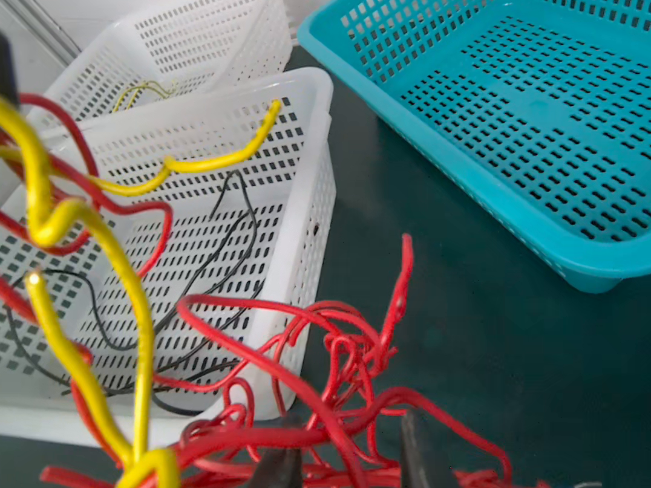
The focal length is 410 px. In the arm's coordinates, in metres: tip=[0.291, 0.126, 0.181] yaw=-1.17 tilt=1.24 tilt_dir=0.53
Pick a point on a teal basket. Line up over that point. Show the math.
Teal basket: at (623, 49)
Spot straight below the gripper: (347, 437)
Offset right in the image ≈ 0.208 m
Offset up in the image ≈ 0.324 m
Image right, in the arm's axes = (cos(yaw), sin(yaw)) = (cos(-1.17), sin(-1.17)) = (0.390, -0.921)
Image up, in the arm's axes = (-sin(yaw), cos(yaw)) = (0.921, 0.390)
Move = offset right × image right + offset up × image up = 0.208 × (0.390, -0.921) + 0.324 × (0.921, 0.390) = (0.380, -0.065) m
New position = tip + move = (0.291, 0.126) + (0.380, -0.065) = (0.671, 0.061) m
Distance to move = √(0.380² + (-0.065)²) = 0.386 m
Lined up already (within 0.02 m)? 0.386 ≥ 0.02, so no
